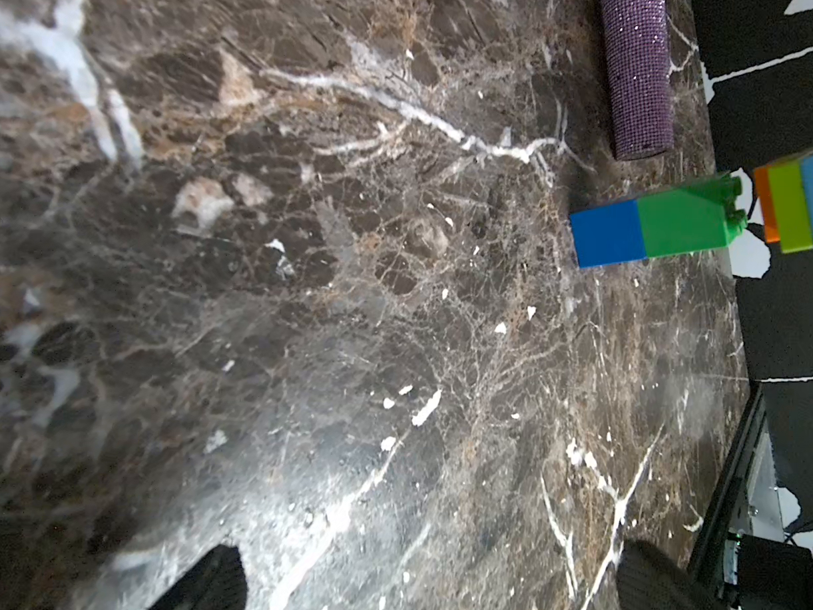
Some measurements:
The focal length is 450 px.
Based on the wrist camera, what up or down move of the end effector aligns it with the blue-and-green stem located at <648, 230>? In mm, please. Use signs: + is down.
-13
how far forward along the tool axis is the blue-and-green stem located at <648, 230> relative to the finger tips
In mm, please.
173
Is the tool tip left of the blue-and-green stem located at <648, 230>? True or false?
True
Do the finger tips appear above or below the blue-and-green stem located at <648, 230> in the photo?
Below
